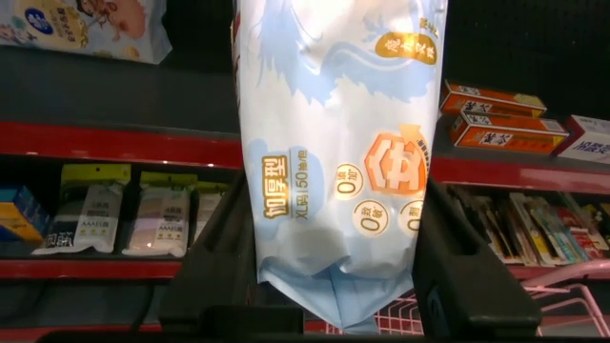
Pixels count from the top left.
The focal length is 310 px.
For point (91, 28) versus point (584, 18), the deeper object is point (584, 18).
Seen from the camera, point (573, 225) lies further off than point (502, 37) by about 452 millimeters.
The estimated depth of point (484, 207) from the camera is 999 millimeters.
